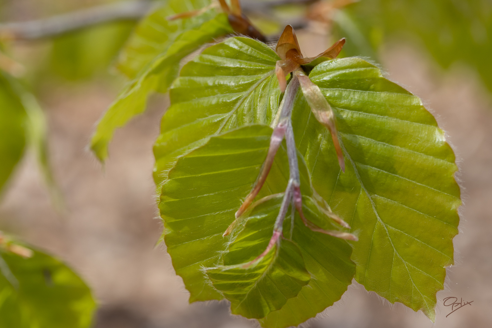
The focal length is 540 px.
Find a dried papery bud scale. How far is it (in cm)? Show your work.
Pixel: (321, 111)
Edges: (300, 70), (344, 171)
Apparent size = √((344 - 300)² + (171 - 70)²) = 110 px
True size ≈ 2.0 cm
Distance from the camera = focal length × true size / apparent size = 540 × 2.0 / 110 = 9.8 cm
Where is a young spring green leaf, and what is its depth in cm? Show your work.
Pixel: (385, 180)
Edges: (340, 60), (432, 319)
Apparent size = √((432 - 340)² + (319 - 60)²) = 275 px
True size ≈ 5.4 cm
Distance from the camera = focal length × true size / apparent size = 540 × 5.4 / 275 = 10.6 cm
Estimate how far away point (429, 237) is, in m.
0.104
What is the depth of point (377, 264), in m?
0.107
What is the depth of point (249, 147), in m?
0.098
